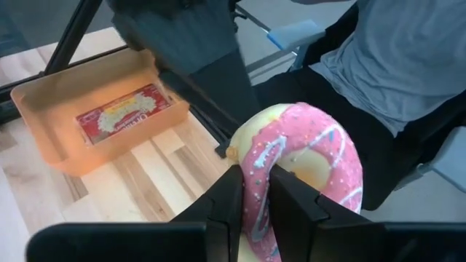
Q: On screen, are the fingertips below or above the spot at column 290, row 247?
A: above
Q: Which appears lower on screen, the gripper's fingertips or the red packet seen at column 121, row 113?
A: the gripper's fingertips
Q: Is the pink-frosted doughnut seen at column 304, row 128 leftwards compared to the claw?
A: no
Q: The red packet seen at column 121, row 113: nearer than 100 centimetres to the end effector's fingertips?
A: yes
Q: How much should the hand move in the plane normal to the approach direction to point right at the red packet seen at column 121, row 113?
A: 23.2 centimetres left, 6.4 centimetres down
